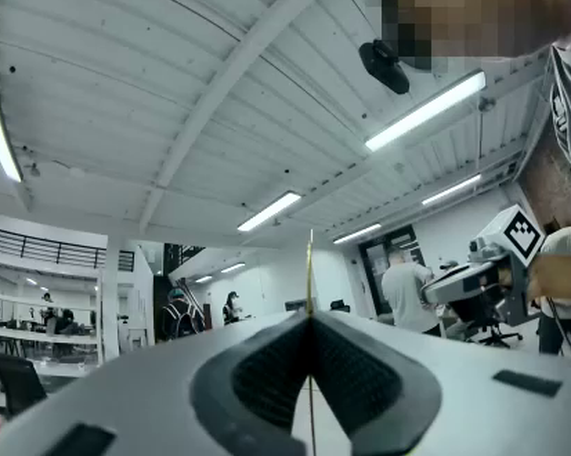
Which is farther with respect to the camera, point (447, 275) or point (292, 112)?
point (292, 112)

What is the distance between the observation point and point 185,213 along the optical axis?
10.290 feet

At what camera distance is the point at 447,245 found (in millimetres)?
3939

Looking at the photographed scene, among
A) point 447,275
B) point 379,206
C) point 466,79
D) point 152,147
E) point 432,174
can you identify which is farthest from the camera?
point 379,206

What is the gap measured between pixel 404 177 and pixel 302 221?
2098 mm

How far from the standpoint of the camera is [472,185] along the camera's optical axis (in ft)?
11.101

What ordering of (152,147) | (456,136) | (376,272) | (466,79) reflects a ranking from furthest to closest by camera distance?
1. (376,272)
2. (456,136)
3. (152,147)
4. (466,79)

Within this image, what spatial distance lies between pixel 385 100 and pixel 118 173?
292.4 cm

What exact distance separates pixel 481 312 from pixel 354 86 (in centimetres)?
183.3

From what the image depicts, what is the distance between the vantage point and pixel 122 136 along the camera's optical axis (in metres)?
1.549

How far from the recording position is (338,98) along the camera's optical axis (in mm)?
1564

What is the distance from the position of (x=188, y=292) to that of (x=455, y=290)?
21.265 ft

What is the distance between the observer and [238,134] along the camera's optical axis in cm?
184.1

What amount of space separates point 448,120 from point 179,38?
2.644 metres

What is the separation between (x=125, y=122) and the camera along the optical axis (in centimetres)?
142.3

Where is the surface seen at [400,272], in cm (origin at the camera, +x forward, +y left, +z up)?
(192.5, -116.4, -48.2)

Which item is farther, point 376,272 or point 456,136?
point 376,272

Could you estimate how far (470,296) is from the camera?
207 millimetres

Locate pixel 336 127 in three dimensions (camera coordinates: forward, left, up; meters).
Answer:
(1.905, -0.511, 1.018)

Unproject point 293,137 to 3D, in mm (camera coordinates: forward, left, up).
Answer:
(1979, -75, 922)

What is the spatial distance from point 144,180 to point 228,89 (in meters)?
1.663

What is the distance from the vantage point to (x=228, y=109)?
5.117ft

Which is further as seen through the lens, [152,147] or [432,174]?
[432,174]
